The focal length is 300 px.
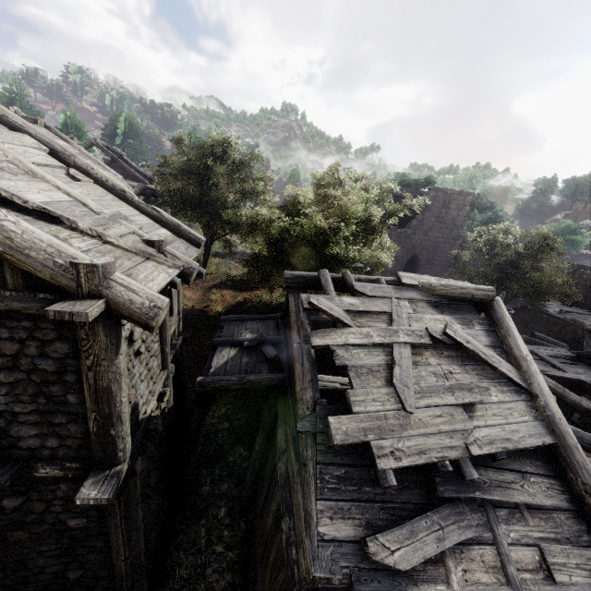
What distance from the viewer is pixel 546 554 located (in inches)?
168

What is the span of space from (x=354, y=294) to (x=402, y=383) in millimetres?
2149

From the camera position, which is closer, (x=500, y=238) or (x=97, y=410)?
(x=97, y=410)

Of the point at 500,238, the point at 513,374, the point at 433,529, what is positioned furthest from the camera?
the point at 500,238

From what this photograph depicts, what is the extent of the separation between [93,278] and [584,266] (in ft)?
157

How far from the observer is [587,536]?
460cm

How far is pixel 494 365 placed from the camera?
5.94 metres

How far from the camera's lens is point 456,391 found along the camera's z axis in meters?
5.25

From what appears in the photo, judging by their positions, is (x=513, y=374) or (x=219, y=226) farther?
(x=219, y=226)

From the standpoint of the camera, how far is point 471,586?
12.9ft

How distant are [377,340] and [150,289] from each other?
399 cm

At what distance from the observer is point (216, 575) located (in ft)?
24.8

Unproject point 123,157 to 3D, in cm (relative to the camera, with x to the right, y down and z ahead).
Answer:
(-1750, -1403, 3003)

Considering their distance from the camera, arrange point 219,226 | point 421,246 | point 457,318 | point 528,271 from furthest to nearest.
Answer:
point 421,246, point 528,271, point 219,226, point 457,318

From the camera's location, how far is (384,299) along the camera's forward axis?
6.45 m

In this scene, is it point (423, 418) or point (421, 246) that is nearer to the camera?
point (423, 418)

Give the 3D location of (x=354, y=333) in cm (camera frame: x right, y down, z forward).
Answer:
(110, 72, 552)

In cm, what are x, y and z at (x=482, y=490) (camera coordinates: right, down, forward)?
(288, 301, 455)

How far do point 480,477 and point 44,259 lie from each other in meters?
7.18

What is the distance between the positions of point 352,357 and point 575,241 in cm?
9973

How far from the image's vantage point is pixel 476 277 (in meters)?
20.7

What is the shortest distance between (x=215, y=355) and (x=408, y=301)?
5855 mm

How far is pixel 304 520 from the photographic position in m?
4.27
